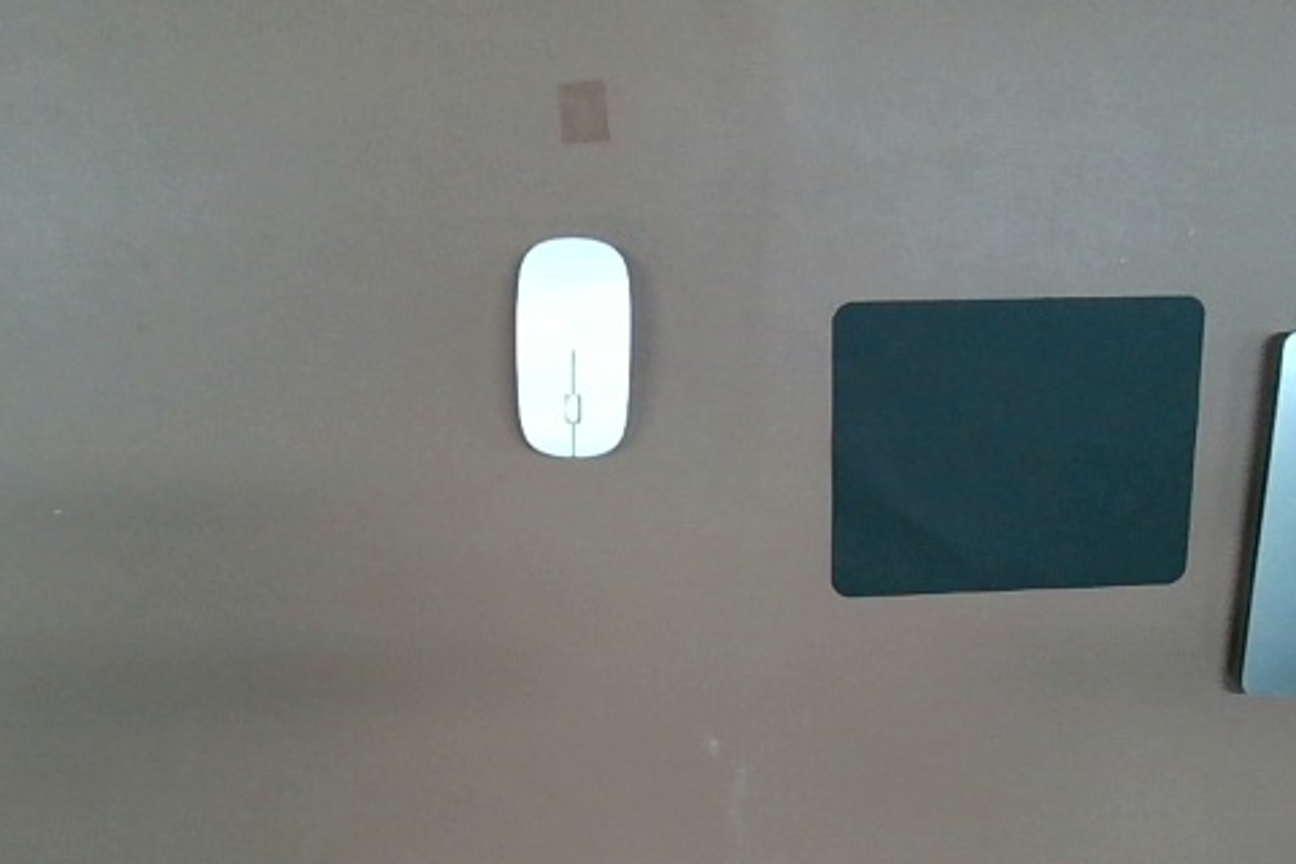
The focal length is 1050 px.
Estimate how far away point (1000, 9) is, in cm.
53.4
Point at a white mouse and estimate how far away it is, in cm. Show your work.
Pixel: (576, 284)
Opposite edges: (573, 238), (573, 457)
Size in the image = 457 - 238 = 219 px
Actual size: about 11.4 cm
Distance from the camera = focal length * actual size / size in the image = 1050 * 11.4 / 219 = 54.7 cm
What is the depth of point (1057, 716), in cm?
62.2
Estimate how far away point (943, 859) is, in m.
0.64
